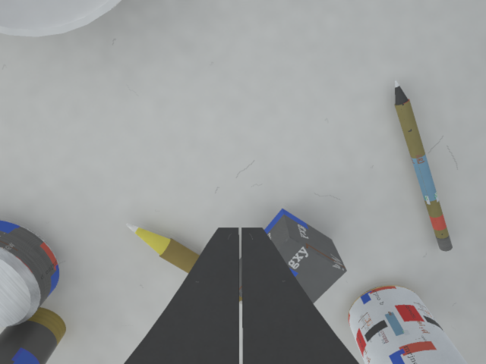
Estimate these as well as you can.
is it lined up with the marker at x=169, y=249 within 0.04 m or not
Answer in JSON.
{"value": false}
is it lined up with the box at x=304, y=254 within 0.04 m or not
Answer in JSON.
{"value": false}
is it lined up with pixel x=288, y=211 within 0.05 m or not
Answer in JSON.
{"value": false}
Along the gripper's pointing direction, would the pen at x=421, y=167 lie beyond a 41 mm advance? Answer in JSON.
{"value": true}
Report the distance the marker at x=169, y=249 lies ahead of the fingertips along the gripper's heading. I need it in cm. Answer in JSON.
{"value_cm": 10}
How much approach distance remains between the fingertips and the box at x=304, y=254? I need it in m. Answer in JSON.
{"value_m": 0.07}
